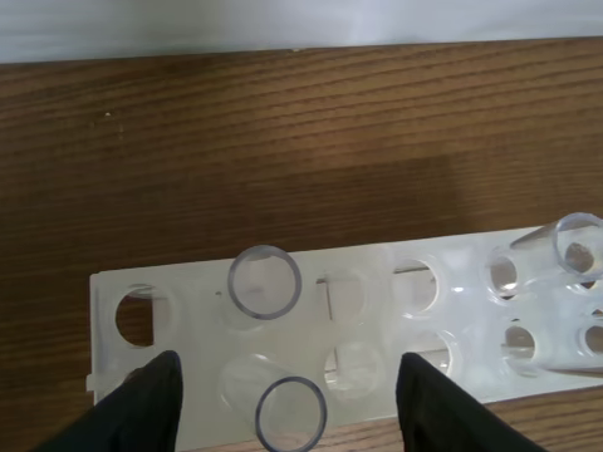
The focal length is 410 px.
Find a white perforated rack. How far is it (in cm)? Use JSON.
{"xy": [184, 315], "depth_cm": 12.7}
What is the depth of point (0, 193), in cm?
21.9
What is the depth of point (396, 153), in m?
0.246
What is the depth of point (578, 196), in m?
0.251
